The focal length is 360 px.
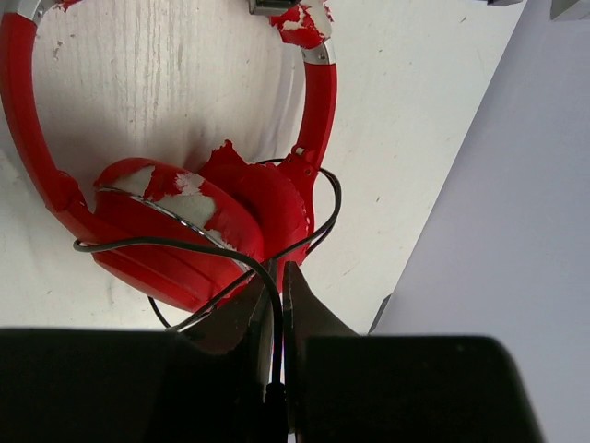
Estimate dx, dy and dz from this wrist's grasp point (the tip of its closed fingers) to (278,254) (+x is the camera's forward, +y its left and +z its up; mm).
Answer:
(42, 2, 2)

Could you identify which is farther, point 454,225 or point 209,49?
point 454,225

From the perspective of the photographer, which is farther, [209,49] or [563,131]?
[563,131]

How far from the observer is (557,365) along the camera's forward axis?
551 millimetres

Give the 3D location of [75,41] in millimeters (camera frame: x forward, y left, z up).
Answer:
(145, 90, 76)

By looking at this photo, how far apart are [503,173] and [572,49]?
169 millimetres

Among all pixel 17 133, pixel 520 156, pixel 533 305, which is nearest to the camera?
pixel 17 133

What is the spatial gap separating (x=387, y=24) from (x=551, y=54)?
312mm

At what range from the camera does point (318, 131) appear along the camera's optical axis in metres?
0.22

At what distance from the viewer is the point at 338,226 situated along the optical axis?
0.40 meters

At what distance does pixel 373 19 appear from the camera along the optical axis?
268 mm

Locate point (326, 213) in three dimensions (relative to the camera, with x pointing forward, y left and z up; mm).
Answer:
(367, -32, 14)

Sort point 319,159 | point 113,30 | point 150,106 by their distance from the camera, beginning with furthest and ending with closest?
point 319,159 → point 150,106 → point 113,30

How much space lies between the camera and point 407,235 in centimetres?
59.3

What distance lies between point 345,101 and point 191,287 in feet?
0.67

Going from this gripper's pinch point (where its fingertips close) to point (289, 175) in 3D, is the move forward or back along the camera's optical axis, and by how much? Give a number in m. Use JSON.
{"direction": "forward", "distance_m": 0.076}

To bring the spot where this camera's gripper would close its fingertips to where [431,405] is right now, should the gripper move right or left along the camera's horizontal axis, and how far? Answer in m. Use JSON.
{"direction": "right", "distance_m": 0.018}

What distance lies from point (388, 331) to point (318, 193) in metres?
0.53

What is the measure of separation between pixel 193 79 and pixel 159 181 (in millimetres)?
68

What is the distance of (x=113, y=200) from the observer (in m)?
0.15

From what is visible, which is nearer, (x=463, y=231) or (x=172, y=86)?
(x=172, y=86)

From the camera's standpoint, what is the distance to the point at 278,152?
0.27 meters

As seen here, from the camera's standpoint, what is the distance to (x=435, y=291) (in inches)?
26.06

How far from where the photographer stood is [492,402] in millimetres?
30

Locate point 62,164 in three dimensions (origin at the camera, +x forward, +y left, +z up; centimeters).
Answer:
(16.6, 10.8, 2.9)

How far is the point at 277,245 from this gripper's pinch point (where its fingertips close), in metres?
0.04
